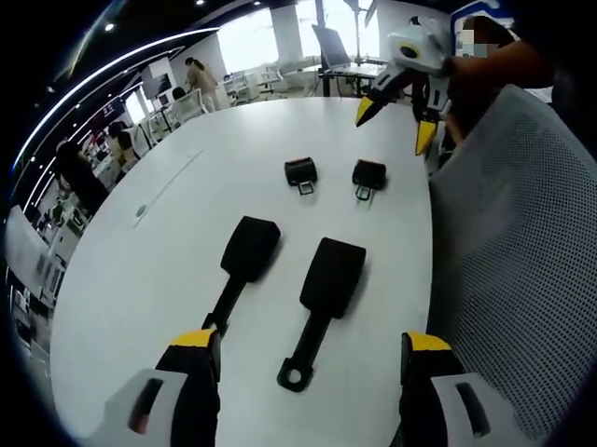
The surface at (393, 275) is at a depth of 20.0 centimeters.
The distance between the lens and the surface at (437, 303) is 18.0 centimeters.
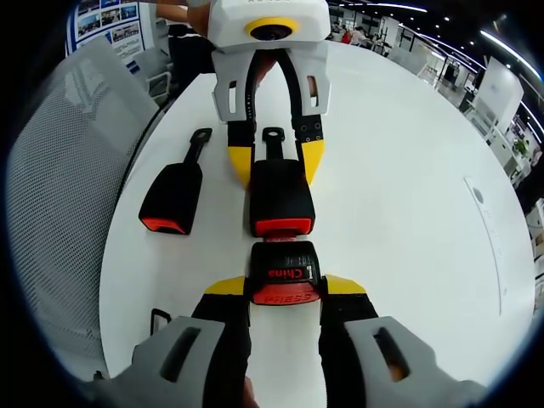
The surface at (233, 93) is at a depth of 12.4 centimeters.
The distance between the lens and the surface at (139, 264) is 13.2 centimeters.
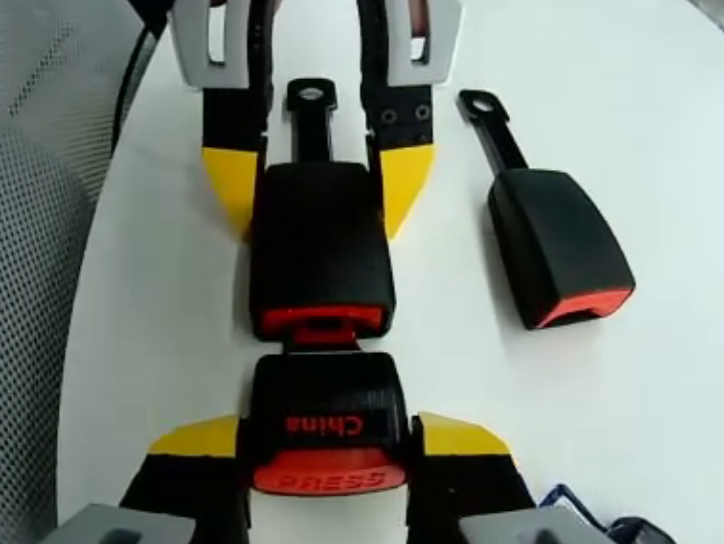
The surface at (466, 45) is at a depth of 27.2 centimeters.
The distance between the lens and the surface at (131, 41) is 22.1 centimeters.
